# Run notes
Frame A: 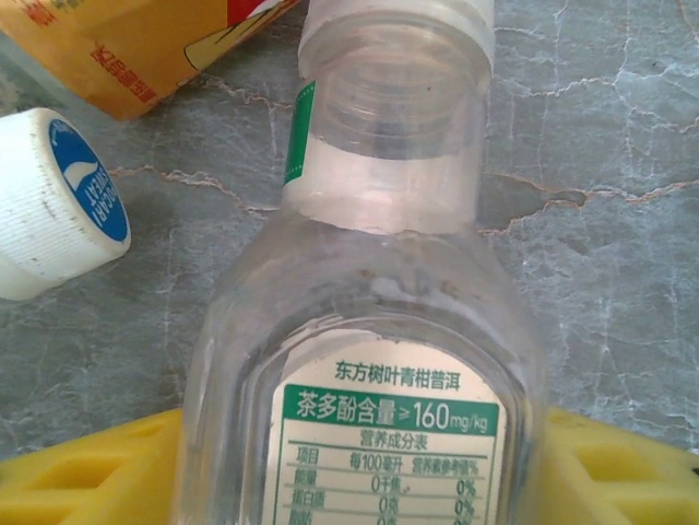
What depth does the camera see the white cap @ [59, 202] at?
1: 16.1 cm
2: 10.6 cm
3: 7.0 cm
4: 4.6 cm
3
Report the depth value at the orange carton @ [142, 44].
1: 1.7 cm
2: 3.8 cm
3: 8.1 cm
3
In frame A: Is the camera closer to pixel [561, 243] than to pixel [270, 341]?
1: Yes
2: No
2
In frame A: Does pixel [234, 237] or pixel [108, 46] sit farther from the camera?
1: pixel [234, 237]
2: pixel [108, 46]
1
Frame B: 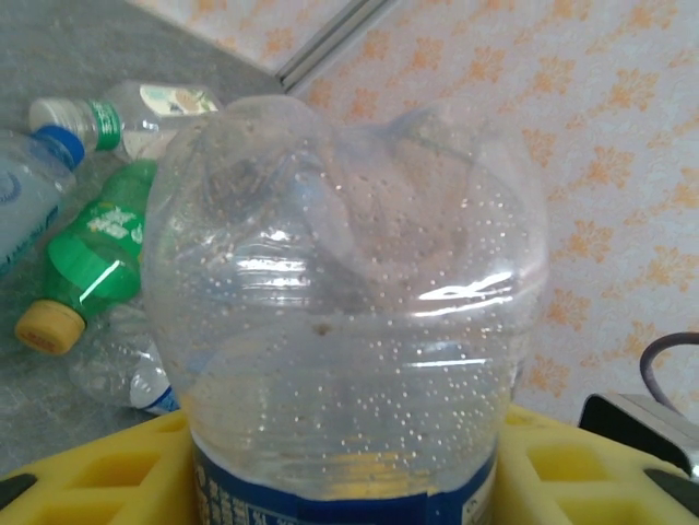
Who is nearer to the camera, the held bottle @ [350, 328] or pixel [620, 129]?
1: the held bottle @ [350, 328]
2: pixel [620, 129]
1
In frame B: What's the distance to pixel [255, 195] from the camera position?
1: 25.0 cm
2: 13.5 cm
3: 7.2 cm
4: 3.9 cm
3
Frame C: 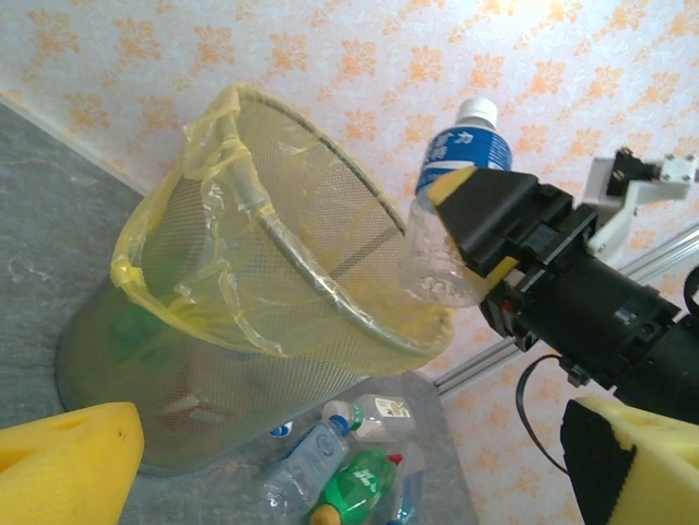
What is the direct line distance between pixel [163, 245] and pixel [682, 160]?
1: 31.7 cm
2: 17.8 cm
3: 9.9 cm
1
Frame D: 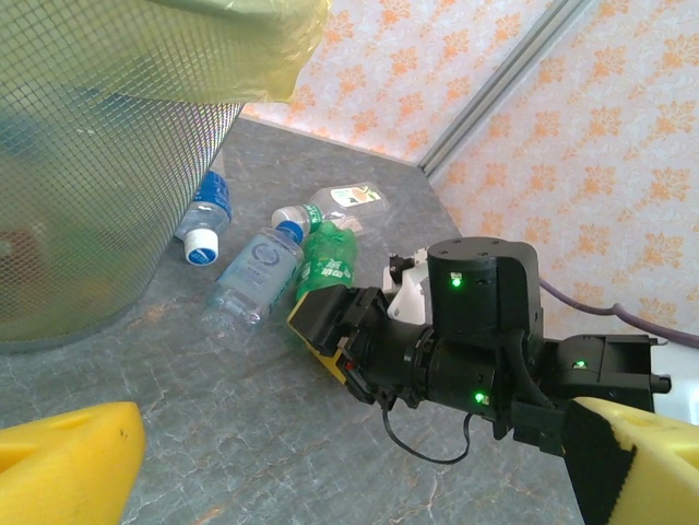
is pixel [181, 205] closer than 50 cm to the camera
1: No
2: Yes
2
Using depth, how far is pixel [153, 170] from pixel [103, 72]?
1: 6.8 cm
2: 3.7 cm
1
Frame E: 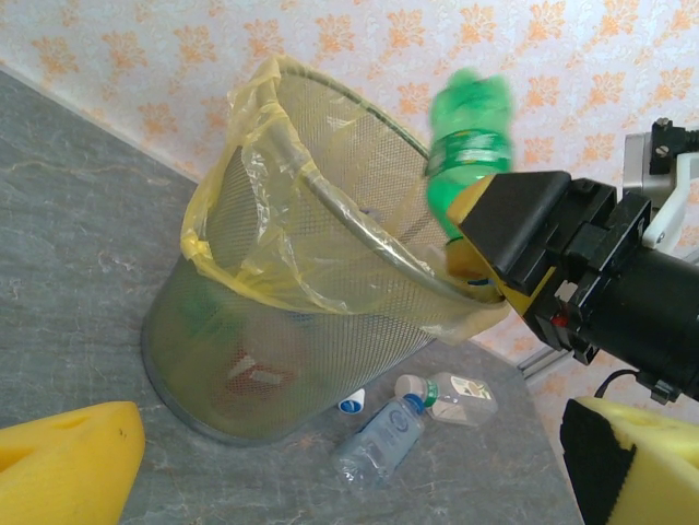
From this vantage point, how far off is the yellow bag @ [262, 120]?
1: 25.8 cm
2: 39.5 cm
1
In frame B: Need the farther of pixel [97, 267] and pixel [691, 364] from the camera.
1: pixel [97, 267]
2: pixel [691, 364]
2
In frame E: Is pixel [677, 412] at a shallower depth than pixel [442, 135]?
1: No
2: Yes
1
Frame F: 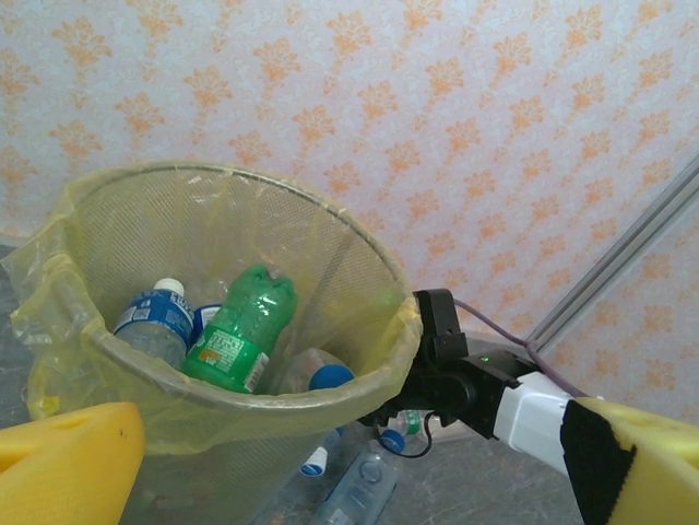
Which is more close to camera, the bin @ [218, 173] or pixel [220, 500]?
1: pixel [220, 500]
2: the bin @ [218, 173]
1
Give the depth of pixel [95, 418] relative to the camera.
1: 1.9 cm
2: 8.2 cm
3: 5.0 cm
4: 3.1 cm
2
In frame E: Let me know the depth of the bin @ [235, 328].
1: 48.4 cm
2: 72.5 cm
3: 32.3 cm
3
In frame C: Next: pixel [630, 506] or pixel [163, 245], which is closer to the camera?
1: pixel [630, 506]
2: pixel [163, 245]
1
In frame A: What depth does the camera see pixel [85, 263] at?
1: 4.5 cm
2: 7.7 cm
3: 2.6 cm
2
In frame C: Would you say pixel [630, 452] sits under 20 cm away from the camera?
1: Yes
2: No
1
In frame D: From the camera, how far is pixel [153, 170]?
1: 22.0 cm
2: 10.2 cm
1
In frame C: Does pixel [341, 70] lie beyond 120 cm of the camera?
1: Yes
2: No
2
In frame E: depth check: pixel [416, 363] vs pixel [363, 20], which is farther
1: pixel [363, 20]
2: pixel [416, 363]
2
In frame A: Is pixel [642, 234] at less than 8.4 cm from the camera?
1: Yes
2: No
2
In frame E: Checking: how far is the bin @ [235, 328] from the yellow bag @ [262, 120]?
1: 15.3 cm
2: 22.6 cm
1
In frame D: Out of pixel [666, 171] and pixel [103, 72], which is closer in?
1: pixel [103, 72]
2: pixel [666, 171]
1
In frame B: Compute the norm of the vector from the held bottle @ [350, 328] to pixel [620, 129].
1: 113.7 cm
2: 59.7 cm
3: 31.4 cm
2
